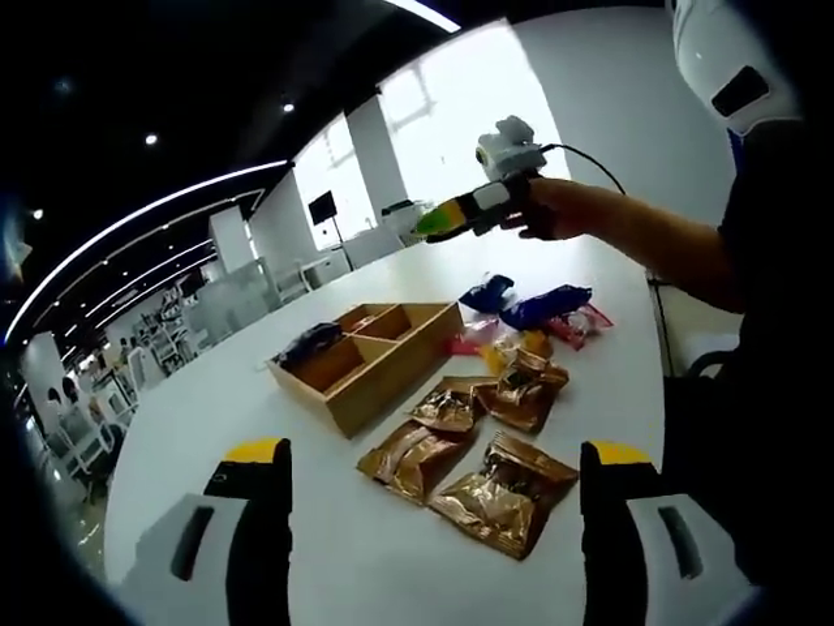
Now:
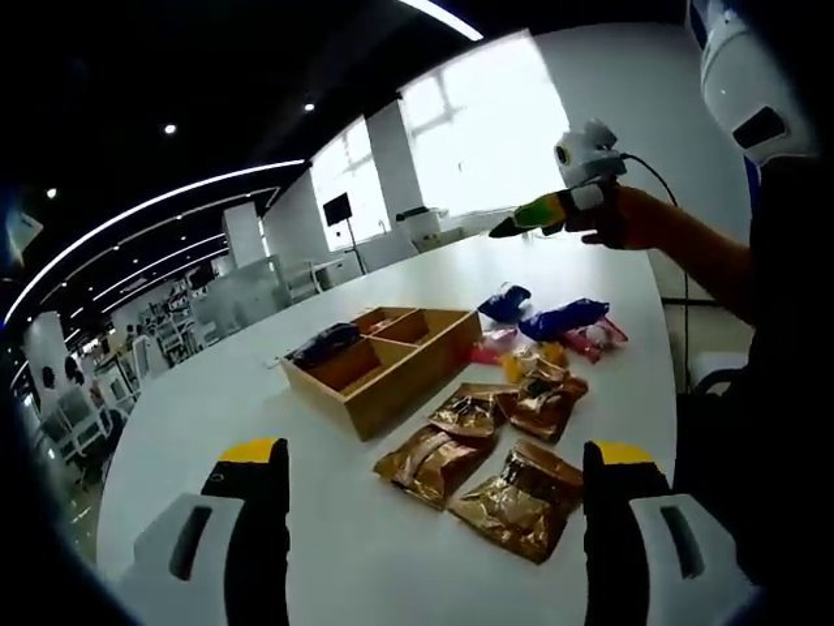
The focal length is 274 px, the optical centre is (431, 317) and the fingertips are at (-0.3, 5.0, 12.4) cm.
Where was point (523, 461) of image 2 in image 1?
[503, 455]
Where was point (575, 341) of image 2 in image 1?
[558, 328]
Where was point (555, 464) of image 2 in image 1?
[536, 457]
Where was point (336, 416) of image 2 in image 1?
[321, 416]
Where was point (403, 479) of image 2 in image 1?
[384, 475]
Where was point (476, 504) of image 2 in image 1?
[452, 499]
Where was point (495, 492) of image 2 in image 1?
[474, 487]
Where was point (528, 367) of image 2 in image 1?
[509, 357]
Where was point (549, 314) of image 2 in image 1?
[529, 303]
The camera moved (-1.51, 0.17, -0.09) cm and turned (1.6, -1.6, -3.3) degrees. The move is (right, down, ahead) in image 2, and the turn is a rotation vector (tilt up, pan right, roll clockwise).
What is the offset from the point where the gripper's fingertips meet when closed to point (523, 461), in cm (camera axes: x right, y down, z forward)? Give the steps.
Match in image 1: (503, 455)
Lens distortion: too large to triangulate
Depth ≈ 15.0 cm
Right of the camera ≈ 5.8 cm
Down from the camera ≈ 9.2 cm
From the fingertips = (right, down, depth) - fingertips = (5.8, 9.2, 15.0) - (-0.3, 5.0, 12.4) = (6.1, 4.2, 2.6) cm
Would closing now pinch that exact spot? no
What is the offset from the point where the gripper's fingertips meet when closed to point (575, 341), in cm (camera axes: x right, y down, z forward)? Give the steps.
Match in image 1: (558, 328)
Lens distortion: small
Without the rotation = (558, 328) rotated by (-1.6, 1.6, 3.3) degrees = (567, 344)
Shift in x = 567 - 575 = -8 px, too small to triangulate
Depth ≈ 27.0 cm
Right of the camera ≈ 15.7 cm
Down from the camera ≈ 2.6 cm
From the fingertips = (right, down, depth) - fingertips = (15.7, 2.6, 27.0) - (-0.3, 5.0, 12.4) = (16.0, -2.4, 14.6) cm
Would closing now pinch that exact spot? no
